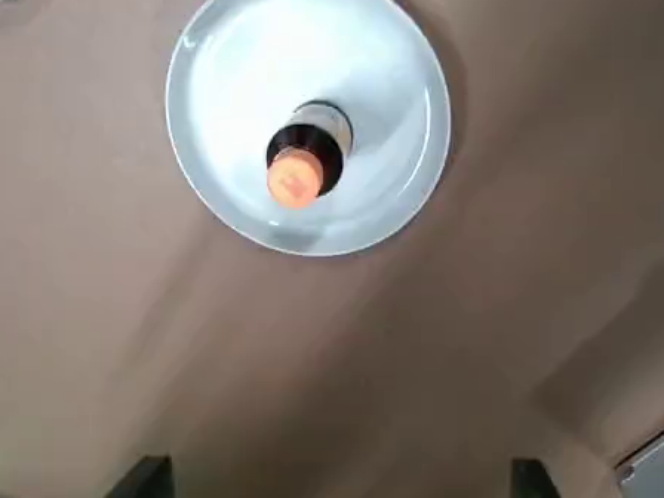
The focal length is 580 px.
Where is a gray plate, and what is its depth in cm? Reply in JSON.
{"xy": [374, 80], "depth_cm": 36.7}
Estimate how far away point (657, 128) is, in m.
0.373
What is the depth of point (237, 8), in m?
0.345
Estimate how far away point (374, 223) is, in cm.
40.9
